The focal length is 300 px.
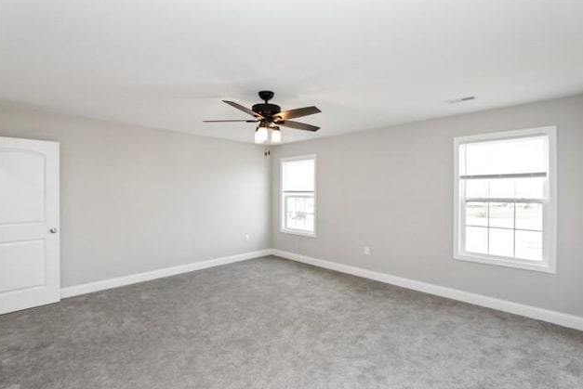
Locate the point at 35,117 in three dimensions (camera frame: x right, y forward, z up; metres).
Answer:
(-3.31, 3.85, 1.00)

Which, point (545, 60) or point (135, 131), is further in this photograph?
point (135, 131)

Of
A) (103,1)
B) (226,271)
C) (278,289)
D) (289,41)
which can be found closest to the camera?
(103,1)

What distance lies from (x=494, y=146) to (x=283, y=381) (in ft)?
12.0

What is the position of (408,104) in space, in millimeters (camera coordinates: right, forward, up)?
(1411, 3569, 1086)

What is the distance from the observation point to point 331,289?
4.41m

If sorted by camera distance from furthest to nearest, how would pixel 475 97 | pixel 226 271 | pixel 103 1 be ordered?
pixel 226 271 > pixel 475 97 > pixel 103 1

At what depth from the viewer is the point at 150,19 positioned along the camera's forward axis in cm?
184

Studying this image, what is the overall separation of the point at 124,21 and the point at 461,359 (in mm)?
3657

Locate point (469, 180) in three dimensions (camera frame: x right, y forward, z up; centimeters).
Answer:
(237, 395, 19)

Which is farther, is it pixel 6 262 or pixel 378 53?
pixel 6 262

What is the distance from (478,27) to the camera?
1.91 m

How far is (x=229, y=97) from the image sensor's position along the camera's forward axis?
331 cm

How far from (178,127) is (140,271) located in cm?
240

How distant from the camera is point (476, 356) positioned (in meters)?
2.63

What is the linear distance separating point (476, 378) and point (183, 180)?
4773 millimetres

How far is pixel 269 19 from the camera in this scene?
1.84m

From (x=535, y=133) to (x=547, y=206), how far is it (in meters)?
0.85

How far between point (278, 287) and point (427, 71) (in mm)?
3404

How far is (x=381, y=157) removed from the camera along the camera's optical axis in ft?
15.8

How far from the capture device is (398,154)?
4613mm

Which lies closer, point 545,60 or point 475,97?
point 545,60

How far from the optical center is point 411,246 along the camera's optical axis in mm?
4472
